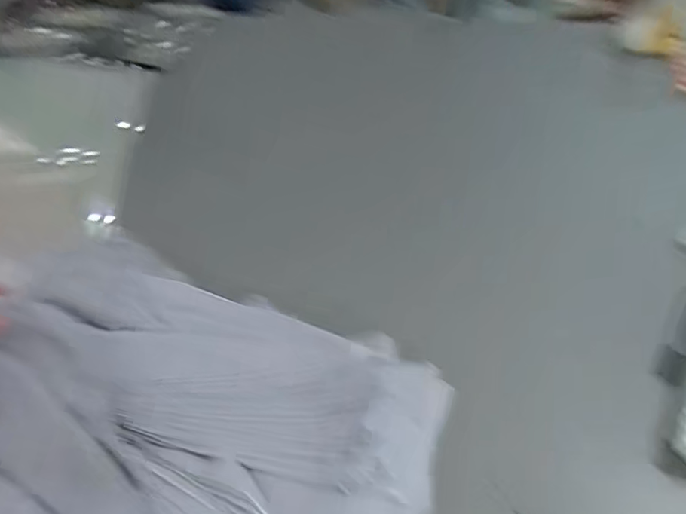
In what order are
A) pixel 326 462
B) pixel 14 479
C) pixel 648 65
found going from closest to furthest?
pixel 326 462 < pixel 14 479 < pixel 648 65

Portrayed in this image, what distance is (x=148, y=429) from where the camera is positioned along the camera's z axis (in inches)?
21.32

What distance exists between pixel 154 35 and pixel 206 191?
0.43 meters

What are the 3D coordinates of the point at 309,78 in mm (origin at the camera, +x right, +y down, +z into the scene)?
(-72, -415, 1254)

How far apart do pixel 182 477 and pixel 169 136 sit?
1.08 metres

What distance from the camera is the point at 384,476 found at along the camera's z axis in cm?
47.1

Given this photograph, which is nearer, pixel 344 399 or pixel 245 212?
pixel 344 399

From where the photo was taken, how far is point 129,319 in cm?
60.0

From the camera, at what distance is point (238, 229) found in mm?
1534

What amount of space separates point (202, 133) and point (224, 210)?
233mm

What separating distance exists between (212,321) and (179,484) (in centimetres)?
18.2

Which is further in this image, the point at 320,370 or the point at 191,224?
the point at 191,224

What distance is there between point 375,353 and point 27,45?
1.19 meters

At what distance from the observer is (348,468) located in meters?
0.47

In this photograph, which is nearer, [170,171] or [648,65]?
[648,65]

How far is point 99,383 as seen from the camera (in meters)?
0.57

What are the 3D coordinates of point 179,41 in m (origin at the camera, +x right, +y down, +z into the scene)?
(-0.351, -0.467, 1.215)

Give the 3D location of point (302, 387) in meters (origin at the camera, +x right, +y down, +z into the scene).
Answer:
(-0.041, 0.138, 0.534)

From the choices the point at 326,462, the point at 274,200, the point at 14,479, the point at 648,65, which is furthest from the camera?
the point at 274,200

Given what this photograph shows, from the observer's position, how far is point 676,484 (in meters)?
0.52

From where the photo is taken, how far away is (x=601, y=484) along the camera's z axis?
0.55 metres

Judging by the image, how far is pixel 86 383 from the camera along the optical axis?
1.897ft

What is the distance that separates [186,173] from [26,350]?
3.014ft
